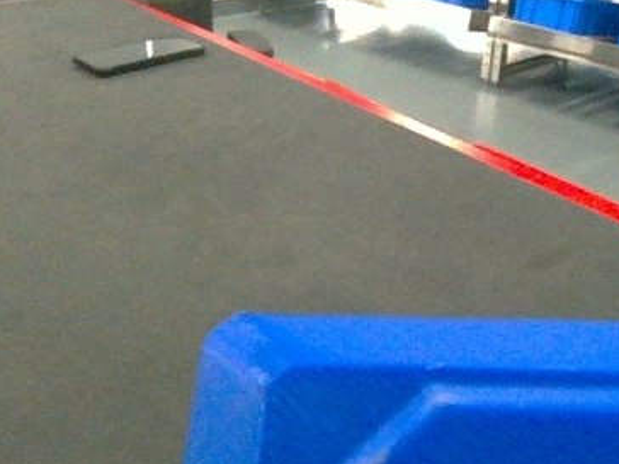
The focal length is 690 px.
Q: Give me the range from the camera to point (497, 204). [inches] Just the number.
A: 23.7
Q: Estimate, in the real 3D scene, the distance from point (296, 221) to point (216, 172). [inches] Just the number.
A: 5.0
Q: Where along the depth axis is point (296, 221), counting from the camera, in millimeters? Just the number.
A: 580
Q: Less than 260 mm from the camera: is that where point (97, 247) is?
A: no
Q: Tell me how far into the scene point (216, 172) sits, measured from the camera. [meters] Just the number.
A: 0.668
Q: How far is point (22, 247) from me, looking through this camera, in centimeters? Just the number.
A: 55.1
